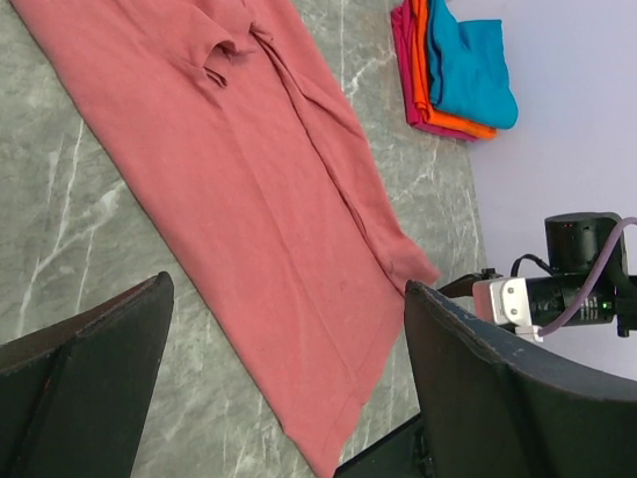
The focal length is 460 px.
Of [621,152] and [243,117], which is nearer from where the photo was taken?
[243,117]

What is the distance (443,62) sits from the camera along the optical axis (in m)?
0.656

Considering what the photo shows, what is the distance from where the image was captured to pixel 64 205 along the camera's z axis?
11.34 inches

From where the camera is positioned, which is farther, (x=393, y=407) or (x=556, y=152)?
(x=556, y=152)

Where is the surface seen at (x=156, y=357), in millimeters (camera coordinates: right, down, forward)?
(-48, 35, 134)

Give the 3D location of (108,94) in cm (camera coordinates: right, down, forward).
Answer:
(-14.9, -10.3, 31.5)

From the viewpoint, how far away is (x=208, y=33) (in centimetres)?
36.0

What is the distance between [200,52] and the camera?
360 mm

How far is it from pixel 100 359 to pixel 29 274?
21.2 centimetres

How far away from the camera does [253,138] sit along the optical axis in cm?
42.7

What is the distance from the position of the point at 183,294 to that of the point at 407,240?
1.112 ft

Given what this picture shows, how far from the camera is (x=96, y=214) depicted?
0.303m

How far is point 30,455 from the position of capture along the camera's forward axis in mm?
73

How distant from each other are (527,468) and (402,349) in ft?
1.711

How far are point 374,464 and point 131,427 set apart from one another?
441 millimetres

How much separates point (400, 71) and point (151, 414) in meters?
0.588

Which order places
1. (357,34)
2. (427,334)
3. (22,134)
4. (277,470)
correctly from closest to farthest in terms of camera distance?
(427,334) → (22,134) → (277,470) → (357,34)

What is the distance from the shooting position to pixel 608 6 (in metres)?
0.744

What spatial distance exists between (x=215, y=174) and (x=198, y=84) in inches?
2.99

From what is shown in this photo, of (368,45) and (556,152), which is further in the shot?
(556,152)

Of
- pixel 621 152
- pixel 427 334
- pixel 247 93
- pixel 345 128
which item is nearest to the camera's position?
pixel 427 334

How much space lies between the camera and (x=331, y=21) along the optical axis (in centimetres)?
56.6

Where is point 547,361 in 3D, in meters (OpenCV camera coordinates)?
(0.042, 0.023, 0.085)
